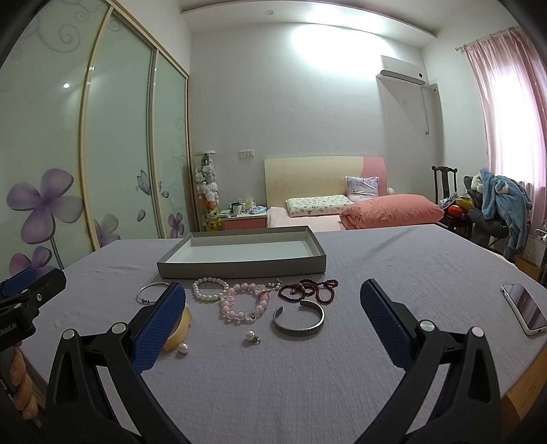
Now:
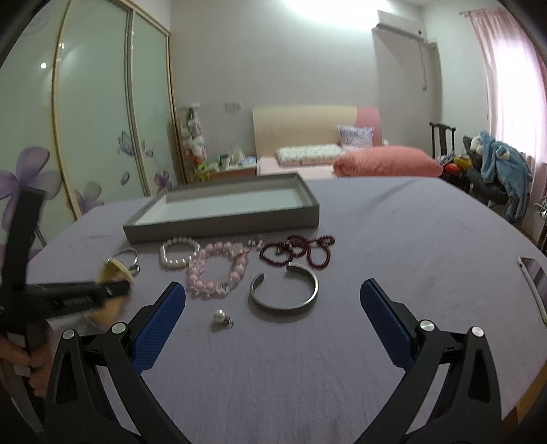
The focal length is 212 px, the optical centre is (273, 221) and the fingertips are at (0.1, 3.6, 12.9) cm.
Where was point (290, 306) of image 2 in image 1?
[304, 328]
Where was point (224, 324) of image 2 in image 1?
[253, 341]
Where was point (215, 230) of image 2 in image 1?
[239, 273]
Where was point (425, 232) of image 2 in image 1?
[416, 274]
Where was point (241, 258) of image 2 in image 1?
[264, 295]
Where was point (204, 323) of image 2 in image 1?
[237, 341]
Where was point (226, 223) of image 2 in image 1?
[248, 267]
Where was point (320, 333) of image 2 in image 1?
[326, 347]
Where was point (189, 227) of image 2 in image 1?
[216, 269]
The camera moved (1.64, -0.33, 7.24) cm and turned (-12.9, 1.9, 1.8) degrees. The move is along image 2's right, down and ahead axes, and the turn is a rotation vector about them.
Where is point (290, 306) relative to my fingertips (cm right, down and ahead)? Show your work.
In image 1: (304, 328)
Lens distortion: too large to triangulate
Depth by eye: about 18.4 cm
Right of the camera: about 1.6 cm
Down from the camera: about 7.8 cm
From the fingertips = (right, down, depth) - fingertips = (1.6, 7.8, 18.4) - (0.1, 3.6, 12.9) = (1.5, 4.2, 5.5) cm
Would closing now pinch that exact spot? no
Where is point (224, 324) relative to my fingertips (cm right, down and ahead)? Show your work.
In image 1: (253, 341)
Lens distortion: too large to triangulate
Depth by eye: about 16.9 cm
Right of the camera: about -4.3 cm
Down from the camera: about 9.1 cm
From the fingertips = (right, down, depth) - fingertips = (-4.3, 9.1, 16.9) - (0.1, 3.6, 12.9) = (-4.4, 5.5, 4.0) cm
Would closing now pinch that exact spot? no
